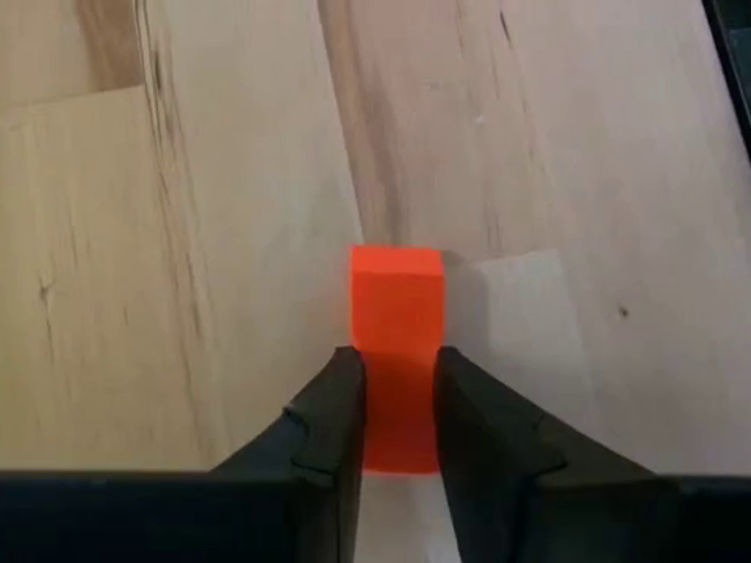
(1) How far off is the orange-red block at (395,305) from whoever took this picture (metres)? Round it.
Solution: 0.09 m.
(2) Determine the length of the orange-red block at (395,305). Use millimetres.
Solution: 41 mm.
